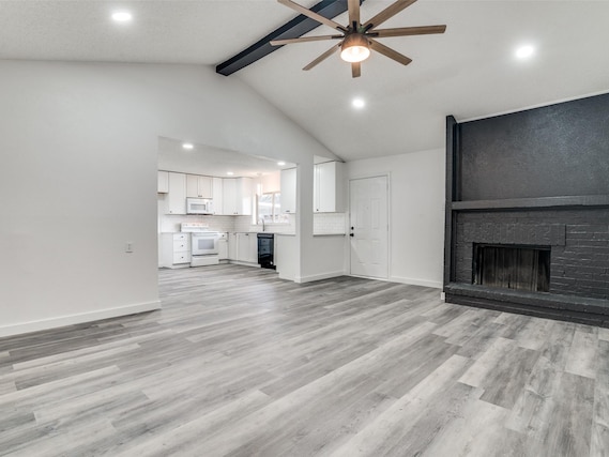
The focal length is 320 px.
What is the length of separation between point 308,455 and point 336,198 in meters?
5.46

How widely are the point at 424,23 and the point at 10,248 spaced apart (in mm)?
4721

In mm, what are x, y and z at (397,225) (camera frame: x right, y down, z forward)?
(1800, -65, 6046)

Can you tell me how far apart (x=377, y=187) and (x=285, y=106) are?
7.84ft

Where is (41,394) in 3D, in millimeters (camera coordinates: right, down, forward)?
(-1703, 1074, 2129)

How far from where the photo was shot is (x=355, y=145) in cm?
608

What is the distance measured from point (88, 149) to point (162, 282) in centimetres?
315

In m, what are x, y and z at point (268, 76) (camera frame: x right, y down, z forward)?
(-0.53, -2.24, 4.70)

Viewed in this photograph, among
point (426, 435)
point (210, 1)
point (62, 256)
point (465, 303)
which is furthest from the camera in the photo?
point (465, 303)

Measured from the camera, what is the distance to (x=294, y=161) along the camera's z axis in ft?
19.1

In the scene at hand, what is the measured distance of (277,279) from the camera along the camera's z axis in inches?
249

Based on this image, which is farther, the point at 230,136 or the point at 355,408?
the point at 230,136

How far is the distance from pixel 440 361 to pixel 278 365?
51.4 inches

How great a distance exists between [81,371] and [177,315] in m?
1.46

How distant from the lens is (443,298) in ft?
15.1

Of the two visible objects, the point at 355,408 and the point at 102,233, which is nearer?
the point at 355,408

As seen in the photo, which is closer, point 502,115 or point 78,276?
point 78,276

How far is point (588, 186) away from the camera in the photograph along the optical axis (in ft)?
12.1

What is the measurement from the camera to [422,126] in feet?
16.4

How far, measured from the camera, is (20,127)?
3247 millimetres

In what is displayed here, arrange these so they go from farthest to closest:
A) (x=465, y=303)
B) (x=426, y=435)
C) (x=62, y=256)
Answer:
1. (x=465, y=303)
2. (x=62, y=256)
3. (x=426, y=435)

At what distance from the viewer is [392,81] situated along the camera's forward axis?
4.17m

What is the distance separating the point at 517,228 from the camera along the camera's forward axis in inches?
164
